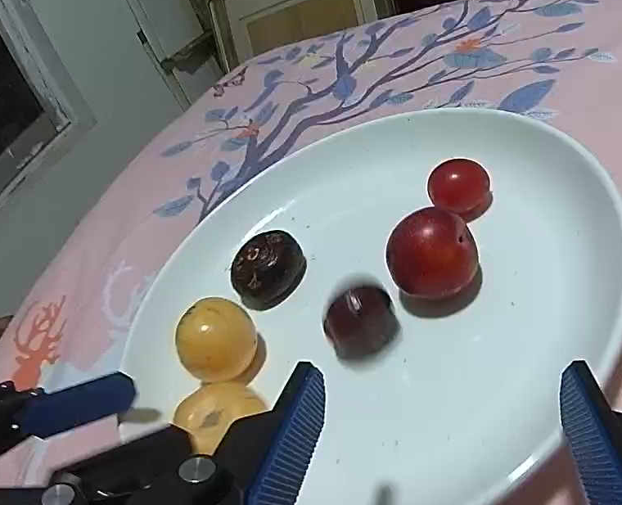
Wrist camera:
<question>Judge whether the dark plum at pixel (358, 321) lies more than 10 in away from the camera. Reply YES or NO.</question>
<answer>NO</answer>
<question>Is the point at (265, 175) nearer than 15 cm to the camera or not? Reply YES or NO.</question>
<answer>NO</answer>
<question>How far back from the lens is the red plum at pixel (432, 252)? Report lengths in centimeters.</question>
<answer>around 19.9 cm</answer>
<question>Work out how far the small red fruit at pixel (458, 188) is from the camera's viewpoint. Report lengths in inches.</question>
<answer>around 9.4 in</answer>
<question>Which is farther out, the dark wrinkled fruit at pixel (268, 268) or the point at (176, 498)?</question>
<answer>the dark wrinkled fruit at pixel (268, 268)</answer>
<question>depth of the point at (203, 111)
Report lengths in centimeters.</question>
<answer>around 61.7 cm</answer>
